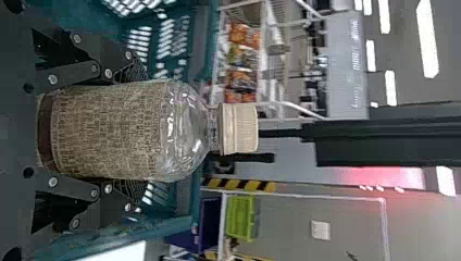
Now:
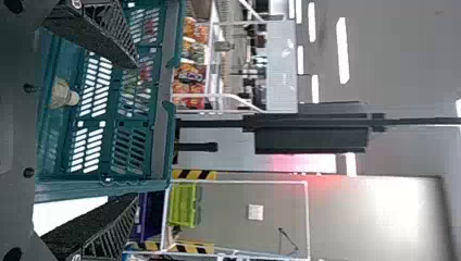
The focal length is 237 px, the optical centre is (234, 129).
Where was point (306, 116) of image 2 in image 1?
[379, 123]
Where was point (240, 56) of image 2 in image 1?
[301, 57]
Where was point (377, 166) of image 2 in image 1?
out of view
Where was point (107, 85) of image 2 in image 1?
hidden
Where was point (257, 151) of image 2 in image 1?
[318, 164]
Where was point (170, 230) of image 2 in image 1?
[227, 242]
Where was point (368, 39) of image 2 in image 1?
out of view
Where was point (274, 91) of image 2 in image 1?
[338, 95]
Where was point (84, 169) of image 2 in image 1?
hidden
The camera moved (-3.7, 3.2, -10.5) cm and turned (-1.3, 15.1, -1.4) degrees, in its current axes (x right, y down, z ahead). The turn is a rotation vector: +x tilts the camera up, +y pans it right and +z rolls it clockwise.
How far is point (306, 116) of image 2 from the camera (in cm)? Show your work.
Same point in image 1: (379, 123)
Lens distortion: small
Corrected for the turn = (379, 123) rotated by (1.3, -15.1, 1.4) degrees = (304, 121)
Parallax in y = 121 - 116 = 5 px, too small to triangulate
Depth ≈ 145.7 cm
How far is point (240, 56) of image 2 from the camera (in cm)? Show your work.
Same point in image 1: (301, 57)
Lens distortion: small
Corrected for the turn = (301, 57) rotated by (1.3, -15.1, 1.4) degrees = (239, 55)
Parallax in x = 239 - 240 = -1 px, too small to triangulate
Depth ≈ 758.7 cm
